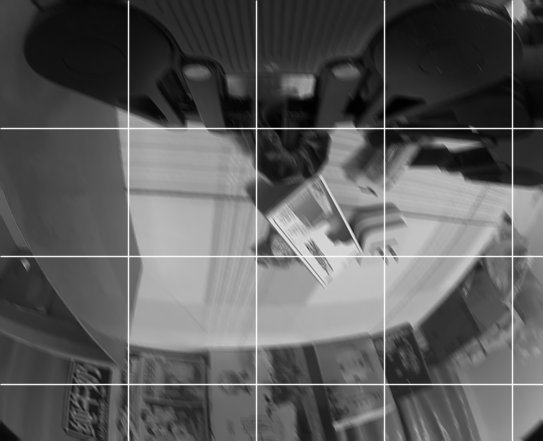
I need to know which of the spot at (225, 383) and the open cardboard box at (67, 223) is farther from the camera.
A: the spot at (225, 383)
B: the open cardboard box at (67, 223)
A
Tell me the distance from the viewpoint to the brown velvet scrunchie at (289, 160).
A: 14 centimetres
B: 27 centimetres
A
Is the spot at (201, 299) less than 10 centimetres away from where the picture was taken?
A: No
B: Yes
A
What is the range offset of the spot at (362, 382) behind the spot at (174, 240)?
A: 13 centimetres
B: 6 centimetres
A
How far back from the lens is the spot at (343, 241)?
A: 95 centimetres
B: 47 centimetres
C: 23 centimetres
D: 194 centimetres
C
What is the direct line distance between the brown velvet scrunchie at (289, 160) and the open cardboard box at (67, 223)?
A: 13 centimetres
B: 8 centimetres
A
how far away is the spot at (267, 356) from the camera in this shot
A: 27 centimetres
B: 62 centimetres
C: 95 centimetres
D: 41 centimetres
D
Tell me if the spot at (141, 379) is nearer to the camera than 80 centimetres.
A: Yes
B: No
A
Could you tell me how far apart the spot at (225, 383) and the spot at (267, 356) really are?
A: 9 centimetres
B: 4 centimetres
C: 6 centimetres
A
